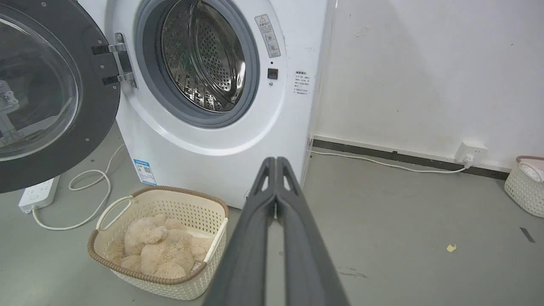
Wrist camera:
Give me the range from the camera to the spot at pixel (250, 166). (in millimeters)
583 mm
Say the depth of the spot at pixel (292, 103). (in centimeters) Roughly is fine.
45 cm
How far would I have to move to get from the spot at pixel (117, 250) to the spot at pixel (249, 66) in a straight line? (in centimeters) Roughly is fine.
55 cm
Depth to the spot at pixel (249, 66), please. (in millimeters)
457 mm
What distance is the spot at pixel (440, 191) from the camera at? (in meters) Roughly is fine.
0.84 m
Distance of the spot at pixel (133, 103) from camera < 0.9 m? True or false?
True
